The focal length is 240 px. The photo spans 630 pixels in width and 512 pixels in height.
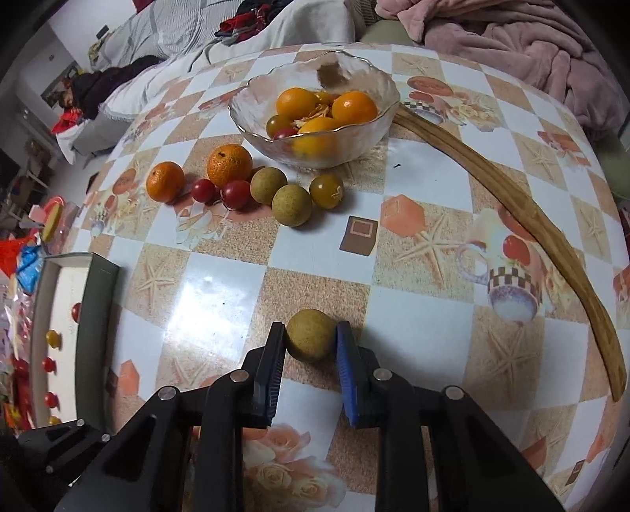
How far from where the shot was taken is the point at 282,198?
141mm

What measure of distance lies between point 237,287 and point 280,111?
0.149 meters

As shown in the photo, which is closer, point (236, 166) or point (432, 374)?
point (432, 374)

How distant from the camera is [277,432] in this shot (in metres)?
0.119

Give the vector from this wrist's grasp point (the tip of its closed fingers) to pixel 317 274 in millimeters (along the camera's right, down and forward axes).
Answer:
(4, -33, 17)

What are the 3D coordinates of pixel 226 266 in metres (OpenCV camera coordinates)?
(-0.057, -0.002, 0.161)

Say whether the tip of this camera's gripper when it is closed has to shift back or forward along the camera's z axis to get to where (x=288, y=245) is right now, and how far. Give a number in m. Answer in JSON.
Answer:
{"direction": "forward", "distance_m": 0.027}

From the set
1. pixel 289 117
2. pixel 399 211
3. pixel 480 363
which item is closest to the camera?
pixel 480 363

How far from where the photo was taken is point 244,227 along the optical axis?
16.8 cm

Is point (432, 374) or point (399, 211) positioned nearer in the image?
point (432, 374)

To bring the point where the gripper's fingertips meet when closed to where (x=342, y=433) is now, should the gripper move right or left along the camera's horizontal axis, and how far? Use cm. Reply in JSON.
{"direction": "right", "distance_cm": 1.8}

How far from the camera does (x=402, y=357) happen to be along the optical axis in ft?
0.396

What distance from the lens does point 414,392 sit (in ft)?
0.216

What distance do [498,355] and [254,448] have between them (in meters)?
0.161

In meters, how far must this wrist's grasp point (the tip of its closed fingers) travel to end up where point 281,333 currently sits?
0.025

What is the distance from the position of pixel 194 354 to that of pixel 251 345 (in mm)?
44

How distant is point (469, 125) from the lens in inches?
6.40

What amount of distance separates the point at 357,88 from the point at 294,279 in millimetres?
182

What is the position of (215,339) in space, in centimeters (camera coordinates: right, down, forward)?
(-6.1, 4.6, 14.5)

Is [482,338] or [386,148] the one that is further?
[386,148]

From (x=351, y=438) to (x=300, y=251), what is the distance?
11.8 cm

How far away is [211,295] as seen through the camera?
0.511 ft

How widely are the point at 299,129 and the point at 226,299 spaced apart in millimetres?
127

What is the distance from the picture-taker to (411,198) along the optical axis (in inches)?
5.91

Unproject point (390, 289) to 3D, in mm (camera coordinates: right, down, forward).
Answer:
(47, 12, 134)

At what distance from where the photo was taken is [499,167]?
144mm

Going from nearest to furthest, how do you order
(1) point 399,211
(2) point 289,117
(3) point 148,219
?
(1) point 399,211 < (2) point 289,117 < (3) point 148,219
